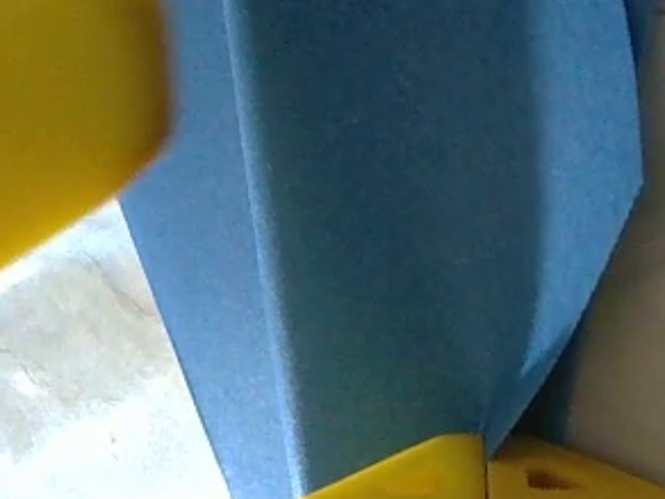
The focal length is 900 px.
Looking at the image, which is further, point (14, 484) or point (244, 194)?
point (14, 484)

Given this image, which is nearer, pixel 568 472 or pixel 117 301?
pixel 568 472

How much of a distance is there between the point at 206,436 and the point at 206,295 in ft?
0.093

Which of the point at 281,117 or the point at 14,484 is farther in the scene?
the point at 14,484

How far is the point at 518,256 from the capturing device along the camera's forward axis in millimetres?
81

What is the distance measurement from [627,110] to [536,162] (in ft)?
0.034

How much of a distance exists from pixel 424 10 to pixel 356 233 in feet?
0.084

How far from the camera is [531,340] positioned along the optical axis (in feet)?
0.271

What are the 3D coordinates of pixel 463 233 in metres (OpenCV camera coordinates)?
(0.012, -0.002, 0.084)

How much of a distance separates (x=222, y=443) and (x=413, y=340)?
5.9 cm

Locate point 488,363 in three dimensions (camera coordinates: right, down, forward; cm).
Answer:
(1.5, 1.1, 8.7)

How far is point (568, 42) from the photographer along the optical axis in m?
0.069

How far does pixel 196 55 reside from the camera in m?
0.115

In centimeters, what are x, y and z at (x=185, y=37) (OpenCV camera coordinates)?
(-1.9, -2.7, 11.6)

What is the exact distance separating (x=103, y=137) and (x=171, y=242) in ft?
0.250

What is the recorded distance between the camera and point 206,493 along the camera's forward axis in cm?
15.6

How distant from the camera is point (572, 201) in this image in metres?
0.074

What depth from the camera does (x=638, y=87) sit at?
68 millimetres

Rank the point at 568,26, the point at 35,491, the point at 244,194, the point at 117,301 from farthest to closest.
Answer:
the point at 35,491, the point at 117,301, the point at 244,194, the point at 568,26

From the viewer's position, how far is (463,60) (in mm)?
78

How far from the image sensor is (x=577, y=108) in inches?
2.78

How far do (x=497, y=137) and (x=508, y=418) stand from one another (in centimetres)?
2.8

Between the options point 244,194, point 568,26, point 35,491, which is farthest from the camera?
point 35,491
